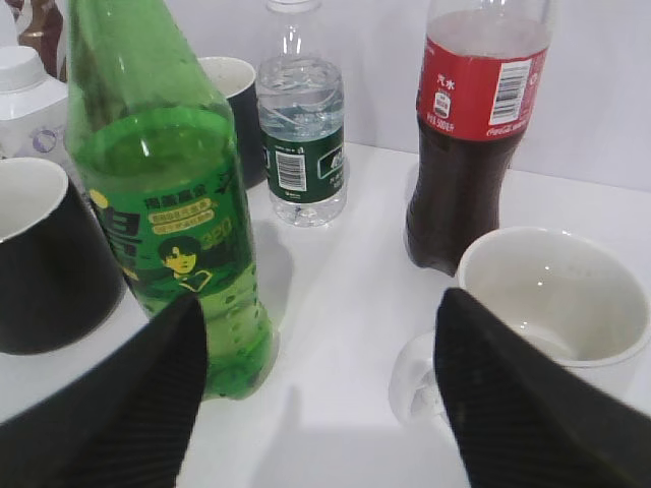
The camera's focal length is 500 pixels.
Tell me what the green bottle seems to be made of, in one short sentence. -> The green bottle seems to be made of plastic.
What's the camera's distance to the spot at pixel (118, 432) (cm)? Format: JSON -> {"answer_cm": 7.3}
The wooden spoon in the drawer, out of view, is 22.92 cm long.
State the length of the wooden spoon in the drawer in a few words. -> 22.92 cm
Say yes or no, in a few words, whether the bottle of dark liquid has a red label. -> Yes, it does.
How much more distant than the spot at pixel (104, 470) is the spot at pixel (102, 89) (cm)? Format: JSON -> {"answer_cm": 8.6}
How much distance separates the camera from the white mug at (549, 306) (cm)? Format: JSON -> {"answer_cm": 25.7}
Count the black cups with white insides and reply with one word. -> Two
